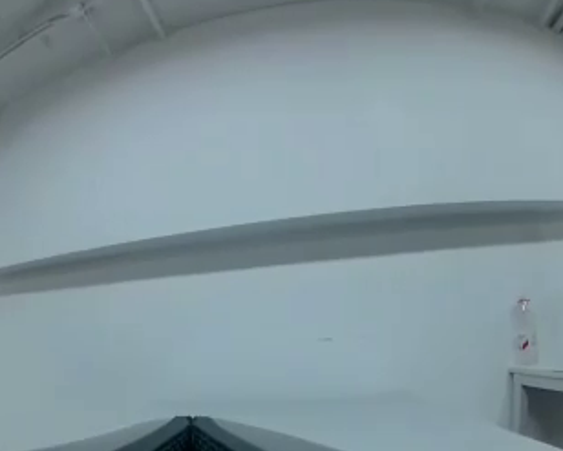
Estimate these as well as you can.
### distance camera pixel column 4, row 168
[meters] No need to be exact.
about 1.36 meters

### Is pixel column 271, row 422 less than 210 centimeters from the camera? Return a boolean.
true

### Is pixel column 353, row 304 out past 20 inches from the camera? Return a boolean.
true

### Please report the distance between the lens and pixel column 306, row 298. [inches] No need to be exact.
about 44 inches

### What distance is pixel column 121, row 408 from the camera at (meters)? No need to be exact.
about 0.91 meters

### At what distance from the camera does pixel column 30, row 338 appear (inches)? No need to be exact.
about 40 inches

